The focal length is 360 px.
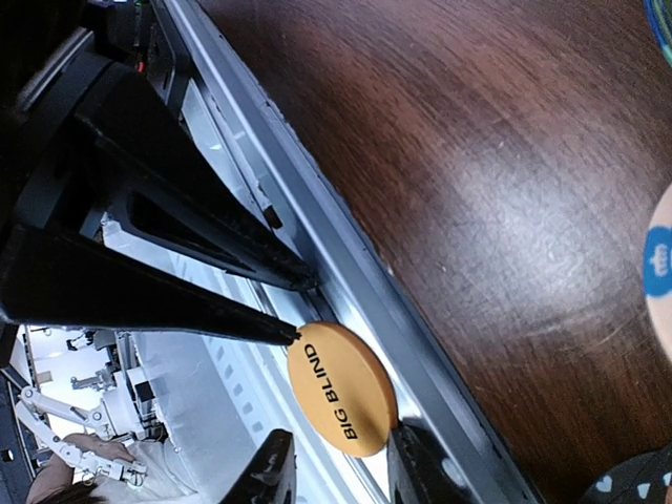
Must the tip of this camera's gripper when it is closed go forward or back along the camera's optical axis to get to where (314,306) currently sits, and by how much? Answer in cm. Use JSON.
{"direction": "forward", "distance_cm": 2.0}

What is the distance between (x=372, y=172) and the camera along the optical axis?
0.276ft

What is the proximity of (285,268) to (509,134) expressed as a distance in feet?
0.212

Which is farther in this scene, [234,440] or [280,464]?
[234,440]

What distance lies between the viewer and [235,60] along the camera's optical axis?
12.4 cm

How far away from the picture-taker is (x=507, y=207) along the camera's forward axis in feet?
0.201

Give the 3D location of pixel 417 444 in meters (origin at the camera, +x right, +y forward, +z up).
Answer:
(0.019, 0.078, -0.049)

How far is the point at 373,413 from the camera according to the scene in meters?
0.093

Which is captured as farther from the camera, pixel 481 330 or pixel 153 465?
pixel 153 465

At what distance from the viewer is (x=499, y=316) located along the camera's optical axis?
0.217 ft

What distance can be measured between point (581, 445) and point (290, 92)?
11.9cm

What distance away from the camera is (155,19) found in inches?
6.71

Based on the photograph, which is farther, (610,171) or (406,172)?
(406,172)

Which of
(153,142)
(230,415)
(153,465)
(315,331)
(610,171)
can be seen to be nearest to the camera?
(610,171)

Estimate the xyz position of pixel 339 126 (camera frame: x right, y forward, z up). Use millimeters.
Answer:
(0, 89, 32)

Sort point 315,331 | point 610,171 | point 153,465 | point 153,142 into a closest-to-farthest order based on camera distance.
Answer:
point 610,171 < point 153,142 < point 315,331 < point 153,465

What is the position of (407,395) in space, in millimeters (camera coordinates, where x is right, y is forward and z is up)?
(18, 87, -38)

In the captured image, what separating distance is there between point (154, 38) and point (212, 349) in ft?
0.626

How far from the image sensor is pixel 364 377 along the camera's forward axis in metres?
0.094

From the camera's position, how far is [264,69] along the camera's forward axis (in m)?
0.109

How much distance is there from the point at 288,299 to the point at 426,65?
85mm

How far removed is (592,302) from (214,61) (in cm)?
15.3

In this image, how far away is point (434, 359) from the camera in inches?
3.44

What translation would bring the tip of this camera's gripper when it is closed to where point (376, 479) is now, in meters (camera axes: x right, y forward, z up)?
(0.011, 0.012, -0.024)

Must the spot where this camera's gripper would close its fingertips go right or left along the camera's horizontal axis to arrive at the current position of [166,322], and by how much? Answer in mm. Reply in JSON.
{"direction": "left", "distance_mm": 40}

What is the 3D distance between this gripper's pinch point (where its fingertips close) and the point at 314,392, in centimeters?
2.2
